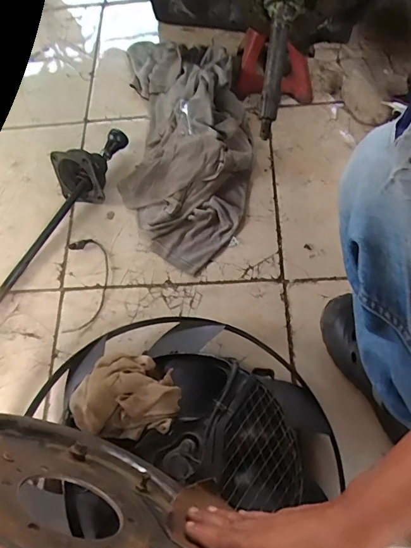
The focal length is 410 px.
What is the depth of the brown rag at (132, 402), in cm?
55.8
